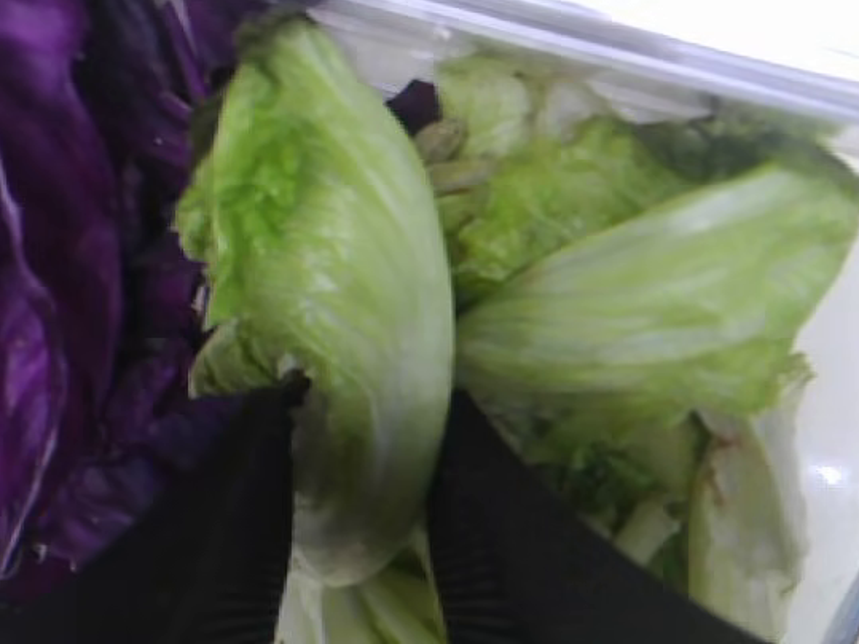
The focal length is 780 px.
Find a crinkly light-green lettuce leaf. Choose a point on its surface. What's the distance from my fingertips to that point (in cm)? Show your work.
Where the fingertips would meet: pixel (360, 452), depth: about 11.9 cm
Crinkly light-green lettuce leaf: pixel (325, 278), depth: about 10.3 cm
Ahead = object depth - fingertip depth = 10.3 - 11.9 = -1.6 cm
Right of the fingertips: about -0.5 cm
Down from the fingertips: about -2.8 cm
Straight-line distance = sqrt(ahead^2 + right^2 + down^2) = sqrt((-1.6)^2 + (-0.5)^2 + (-2.8)^2) = 3.3 cm
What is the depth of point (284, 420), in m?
0.106
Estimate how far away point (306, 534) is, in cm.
11.4
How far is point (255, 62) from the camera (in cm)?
10.9
